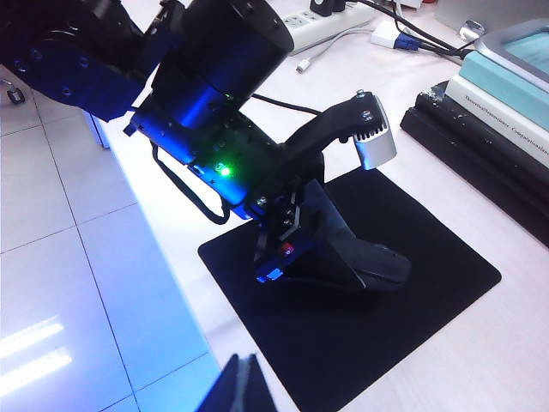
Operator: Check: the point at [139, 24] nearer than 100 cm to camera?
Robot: Yes.
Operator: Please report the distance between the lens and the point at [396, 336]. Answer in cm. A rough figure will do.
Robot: 32 cm.
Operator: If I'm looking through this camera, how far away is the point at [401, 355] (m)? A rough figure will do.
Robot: 0.31 m.
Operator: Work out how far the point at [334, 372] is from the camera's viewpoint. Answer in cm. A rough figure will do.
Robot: 30 cm.
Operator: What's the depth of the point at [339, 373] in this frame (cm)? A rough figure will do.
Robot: 29 cm.
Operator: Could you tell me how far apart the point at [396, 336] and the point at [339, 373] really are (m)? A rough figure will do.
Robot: 0.06 m.
